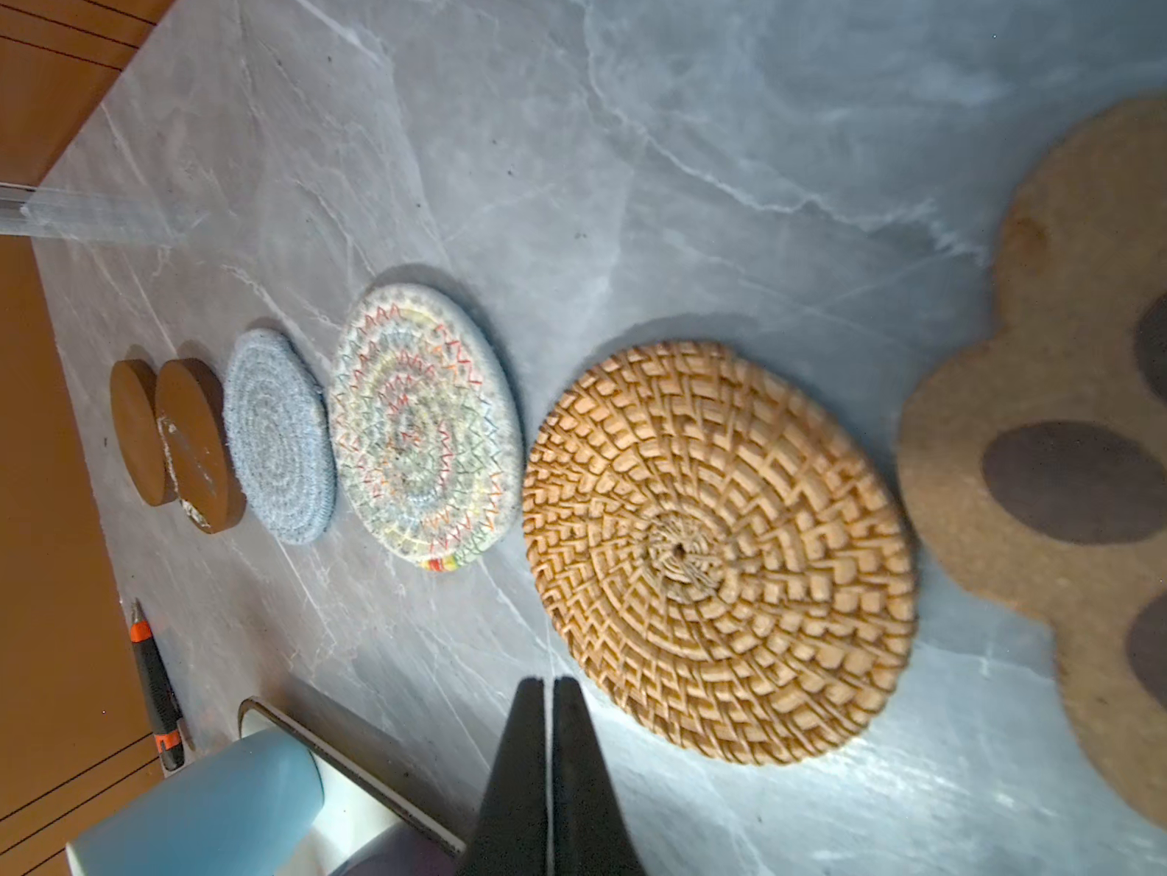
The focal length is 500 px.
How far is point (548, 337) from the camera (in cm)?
15.5
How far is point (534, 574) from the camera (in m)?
0.165
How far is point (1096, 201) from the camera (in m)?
0.079
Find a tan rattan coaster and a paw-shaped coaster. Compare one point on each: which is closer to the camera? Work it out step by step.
Tan rattan coaster: pixel (722, 555), depth ≈ 12.7 cm
Paw-shaped coaster: pixel (1090, 450), depth ≈ 8.4 cm
Compare the depths: 8.4 < 12.7
Closer: paw-shaped coaster
